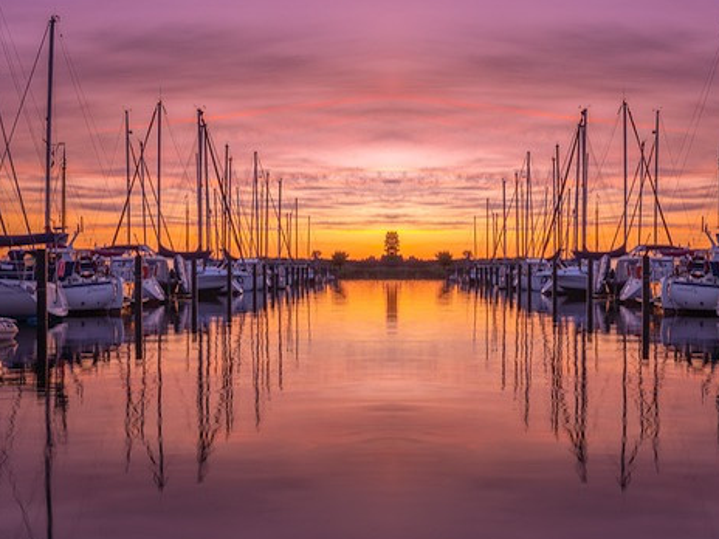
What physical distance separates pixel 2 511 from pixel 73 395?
8.28 meters

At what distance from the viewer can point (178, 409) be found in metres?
16.1

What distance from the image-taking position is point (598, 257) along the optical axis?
227 ft

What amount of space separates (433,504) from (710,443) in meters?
4.54

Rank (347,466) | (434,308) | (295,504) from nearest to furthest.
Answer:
(295,504) → (347,466) → (434,308)

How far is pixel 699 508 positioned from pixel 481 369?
1253 cm

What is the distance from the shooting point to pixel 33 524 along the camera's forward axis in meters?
9.17

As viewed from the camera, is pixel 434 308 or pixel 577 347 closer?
pixel 577 347

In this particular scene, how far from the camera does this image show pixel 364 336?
31.8 m

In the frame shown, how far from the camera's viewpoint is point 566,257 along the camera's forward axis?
79.4m

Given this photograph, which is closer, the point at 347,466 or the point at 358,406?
the point at 347,466

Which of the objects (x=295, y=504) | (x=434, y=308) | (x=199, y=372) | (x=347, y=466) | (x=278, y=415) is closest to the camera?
(x=295, y=504)

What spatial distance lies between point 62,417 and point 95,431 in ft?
4.44

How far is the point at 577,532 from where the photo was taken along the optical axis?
8724 millimetres

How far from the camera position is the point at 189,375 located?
21.1 m

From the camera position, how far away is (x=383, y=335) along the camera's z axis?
32.3 meters

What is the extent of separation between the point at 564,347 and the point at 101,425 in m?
15.7

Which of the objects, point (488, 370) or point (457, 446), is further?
point (488, 370)

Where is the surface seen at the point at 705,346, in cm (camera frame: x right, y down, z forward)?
(839, 186, 2806)

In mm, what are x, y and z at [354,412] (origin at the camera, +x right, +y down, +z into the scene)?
(-72, 1924, 15672)

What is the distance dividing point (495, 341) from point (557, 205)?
4480 centimetres

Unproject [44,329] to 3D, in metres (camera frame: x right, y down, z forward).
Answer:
(-7.01, 1.33, 26.14)

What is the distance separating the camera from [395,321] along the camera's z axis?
40465mm
